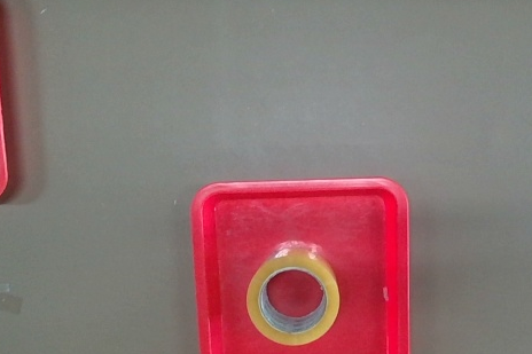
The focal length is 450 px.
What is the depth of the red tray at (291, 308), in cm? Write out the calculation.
Actual span ≈ 26.4 cm
Edges: (199, 311), (407, 305)
Span in the image = √((407 - 199)² + (311 - 305)²) = 208 px
Depth = focal length × actual span / span in the image = 450 × 26.4 / 208 = 57.1 cm
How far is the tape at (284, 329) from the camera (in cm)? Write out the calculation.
Actual span ≈ 11.7 cm
Edges: (292, 249), (292, 345)
Span in the image = 345 - 249 = 96 px
Depth = focal length × actual span / span in the image = 450 × 11.7 / 96 = 54.8 cm
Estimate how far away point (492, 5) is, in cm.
54.9
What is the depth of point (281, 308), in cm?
58.5
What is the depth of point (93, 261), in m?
0.576
